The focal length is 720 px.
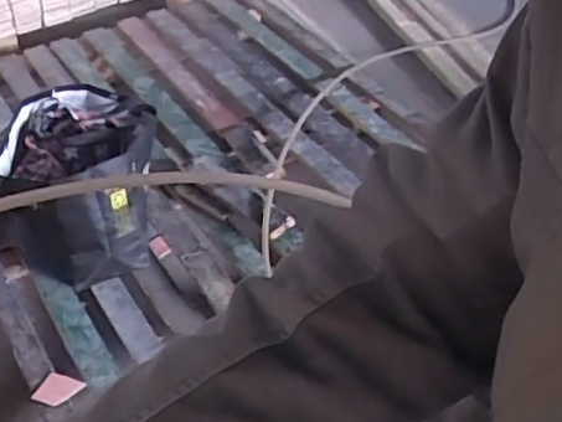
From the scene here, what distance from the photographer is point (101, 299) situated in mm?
1206

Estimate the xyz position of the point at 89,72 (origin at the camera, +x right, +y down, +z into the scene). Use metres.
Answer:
(-0.454, -0.329, 1.714)

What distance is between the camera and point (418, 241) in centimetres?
36.1

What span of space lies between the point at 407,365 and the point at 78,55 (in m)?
1.52

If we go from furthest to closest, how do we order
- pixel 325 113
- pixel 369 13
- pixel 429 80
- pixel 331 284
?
pixel 369 13 > pixel 429 80 > pixel 325 113 > pixel 331 284

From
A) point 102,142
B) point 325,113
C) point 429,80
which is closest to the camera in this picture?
point 102,142

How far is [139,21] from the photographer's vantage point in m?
1.84

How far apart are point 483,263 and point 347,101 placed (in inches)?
50.50

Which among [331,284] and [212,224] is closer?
[331,284]

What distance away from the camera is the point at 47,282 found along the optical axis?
121.5cm

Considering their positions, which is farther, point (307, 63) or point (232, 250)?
point (307, 63)

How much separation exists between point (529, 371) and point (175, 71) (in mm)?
1509

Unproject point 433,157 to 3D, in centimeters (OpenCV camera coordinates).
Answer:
(7.4, -2.6, 35.1)

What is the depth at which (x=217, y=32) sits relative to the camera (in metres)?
1.82

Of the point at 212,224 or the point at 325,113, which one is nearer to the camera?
the point at 212,224

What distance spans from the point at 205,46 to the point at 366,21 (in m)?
0.51

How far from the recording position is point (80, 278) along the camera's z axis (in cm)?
120.9

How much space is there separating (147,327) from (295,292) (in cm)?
83.7

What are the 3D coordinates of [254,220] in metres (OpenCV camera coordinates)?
(-0.047, 0.017, 1.318)

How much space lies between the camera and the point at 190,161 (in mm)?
1441

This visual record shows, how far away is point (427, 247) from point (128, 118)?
996 millimetres

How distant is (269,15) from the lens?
1910 millimetres

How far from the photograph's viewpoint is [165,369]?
368 mm
